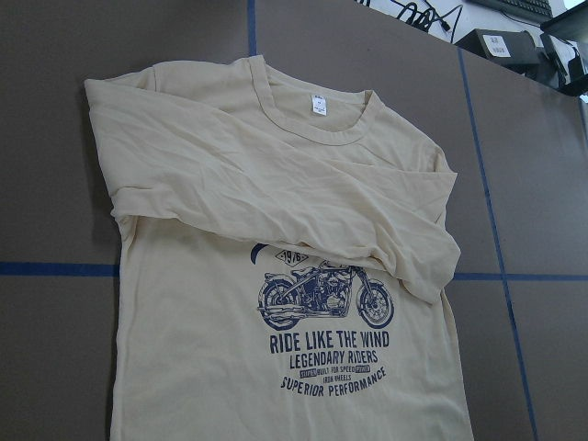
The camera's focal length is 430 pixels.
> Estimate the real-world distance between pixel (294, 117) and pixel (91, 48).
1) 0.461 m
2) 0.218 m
2
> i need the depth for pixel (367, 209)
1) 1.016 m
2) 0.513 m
2
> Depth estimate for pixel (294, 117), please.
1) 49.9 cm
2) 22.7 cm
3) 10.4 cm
1
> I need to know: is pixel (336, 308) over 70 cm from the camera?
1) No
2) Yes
1
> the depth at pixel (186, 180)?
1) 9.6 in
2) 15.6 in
2
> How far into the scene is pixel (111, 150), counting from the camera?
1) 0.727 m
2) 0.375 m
2
